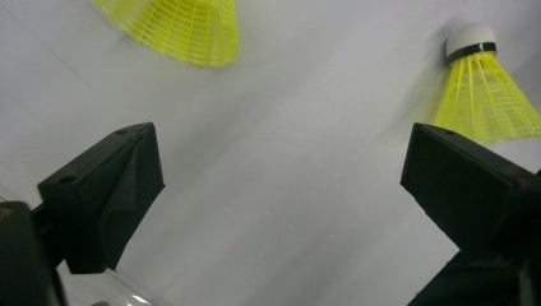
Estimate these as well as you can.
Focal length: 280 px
Is the camera closer to the spot at pixel (x=521, y=65) than to the spot at pixel (x=356, y=82)? (Y/N) N.
The spot at pixel (x=317, y=148) and the spot at pixel (x=444, y=241): how much farther off is the second one (inches)? 1.8
Depth to the spot at pixel (x=81, y=149), please. Report lengths in inches. 5.9
What distance separates the spot at pixel (x=188, y=190) from the camera (inches)? 6.6
The spot at pixel (x=410, y=279) — depth (inches)? 8.9
